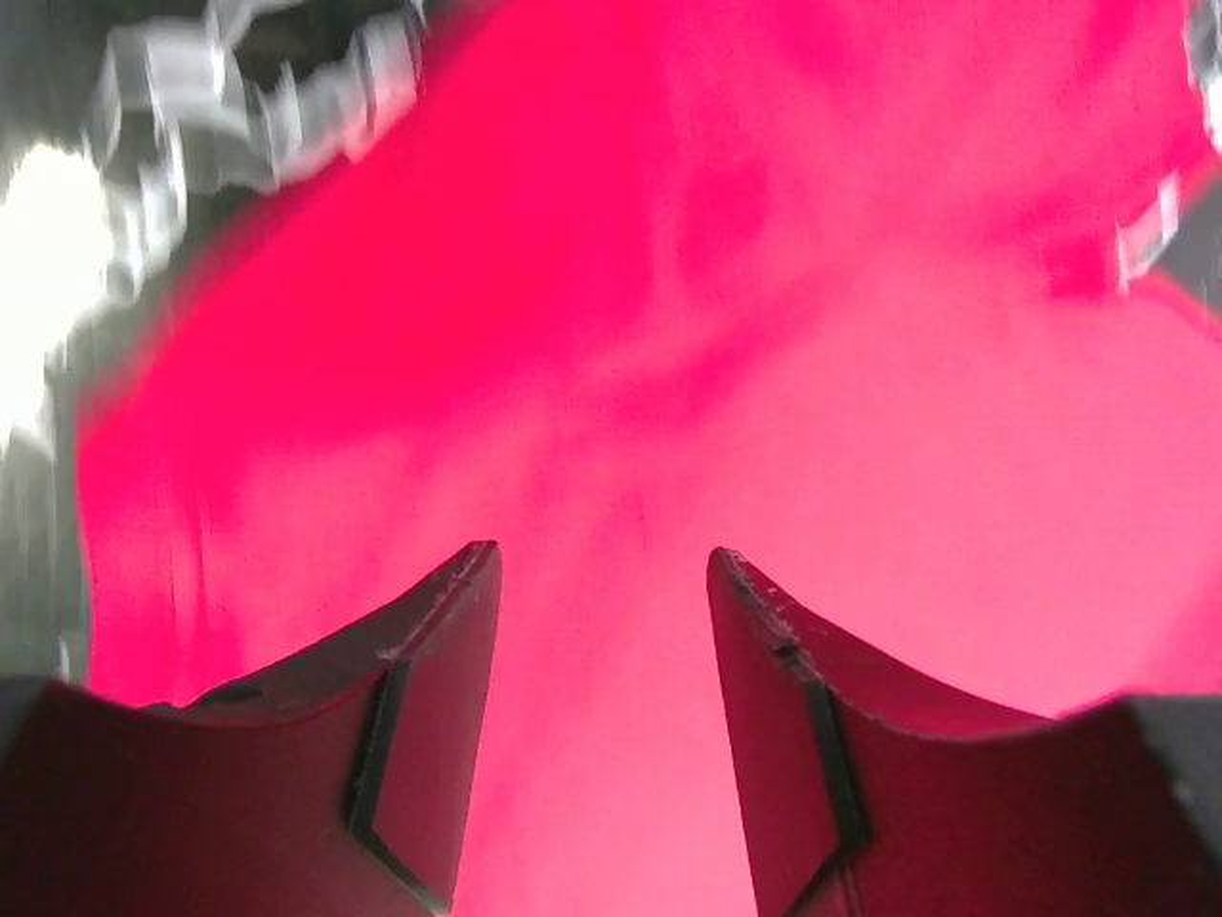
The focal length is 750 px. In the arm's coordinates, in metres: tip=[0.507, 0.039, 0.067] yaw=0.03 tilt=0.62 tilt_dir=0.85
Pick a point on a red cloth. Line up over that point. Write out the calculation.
Red cloth: at (684, 281)
Where the gripper would land: (509, 455)
Error right in the picture ≈ 0.052 m
Error up in the picture ≈ 0.041 m
Picture right, in the arm's axes = (cos(yaw), sin(yaw)) = (cos(0.03), sin(0.03)) = (1.000, 0.030)
Picture up, in the arm's axes = (-sin(yaw), cos(yaw)) = (-0.030, 1.000)
Move = error right · picture right + error up · picture up = 0.052 · (1.000, 0.030) + 0.041 · (-0.030, 1.000) = (0.051, 0.043) m
Goal = tip + move = (0.507, 0.039) + (0.051, 0.043) = (0.558, 0.082) m
Distance to move = √(0.051² + 0.043²) = 0.067 m
Already lined up (within 0.02 m)? 0.067 ≥ 0.02, so no
